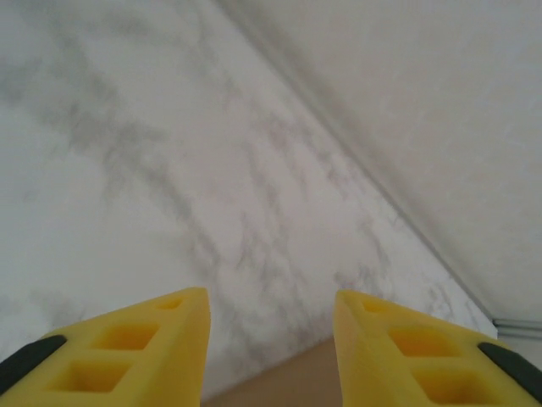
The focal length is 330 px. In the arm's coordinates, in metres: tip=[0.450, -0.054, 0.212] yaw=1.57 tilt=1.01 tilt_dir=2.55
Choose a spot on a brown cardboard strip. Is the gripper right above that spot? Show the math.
Brown cardboard strip: pixel (284, 382)
Going straight down, the gripper lands at: (92, 293)
Gap right in the picture ≈ 0.189 m
Gap up in the picture ≈ -0.085 m
Picture right, in the arm's axes = (cos(yaw), sin(yaw)) = (cos(1.57), sin(1.57)) = (0.001, 1.000)
Picture up, in the arm's axes = (-sin(yaw), cos(yaw)) = (-1.000, 0.001)
Move = gap right · picture right + gap up · picture up = 0.189 · (0.001, 1.000) + (-0.085) · (-1.000, 0.001) = (0.085, 0.189) m
Target = tip + move = (0.450, -0.054) + (0.085, 0.189) = (0.535, 0.135) m
Distance to move = √(0.085² + 0.189²) = 0.207 m
Lined up (within 0.02 m)? 0.207 ≥ 0.02, so no
